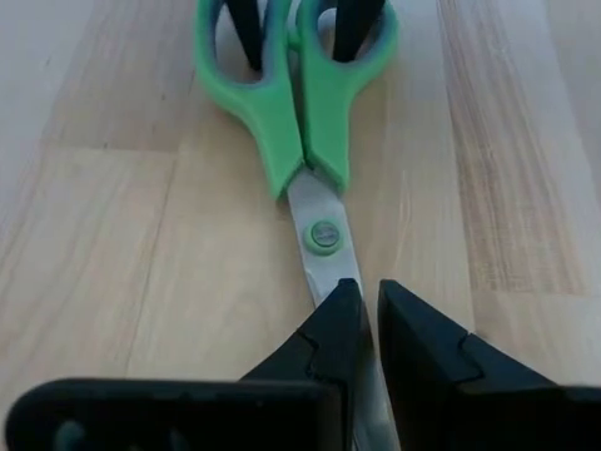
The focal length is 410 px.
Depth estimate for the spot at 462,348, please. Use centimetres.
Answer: 6.6 cm
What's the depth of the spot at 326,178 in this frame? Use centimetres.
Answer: 12.8 cm
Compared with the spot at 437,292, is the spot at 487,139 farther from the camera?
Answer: yes
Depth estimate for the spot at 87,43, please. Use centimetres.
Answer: 15.8 cm
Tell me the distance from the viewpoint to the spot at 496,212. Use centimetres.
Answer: 12.9 cm
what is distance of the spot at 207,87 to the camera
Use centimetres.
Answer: 13.1 cm
